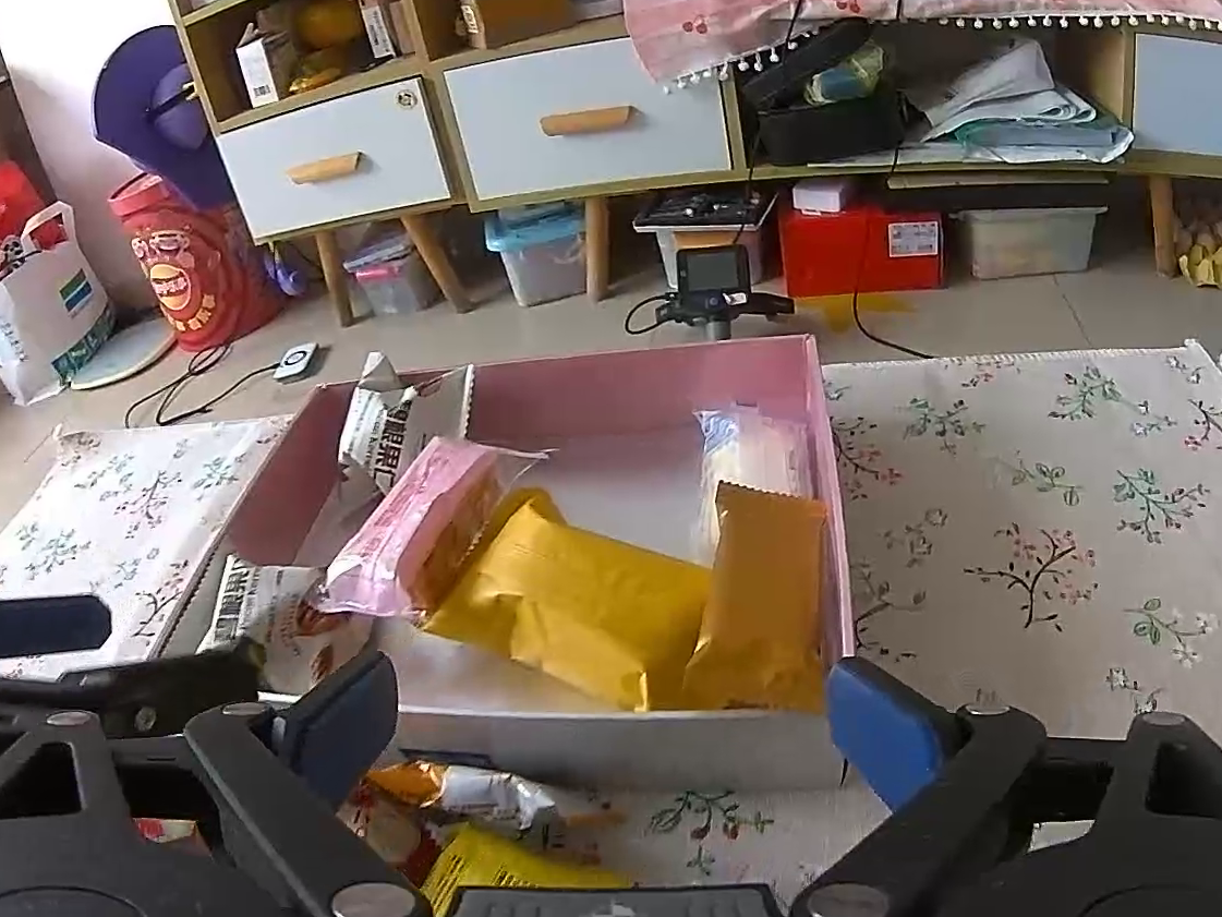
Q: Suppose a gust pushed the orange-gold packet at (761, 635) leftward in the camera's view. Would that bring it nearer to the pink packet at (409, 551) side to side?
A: yes
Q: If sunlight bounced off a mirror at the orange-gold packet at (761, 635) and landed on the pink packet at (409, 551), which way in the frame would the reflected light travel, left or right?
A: left
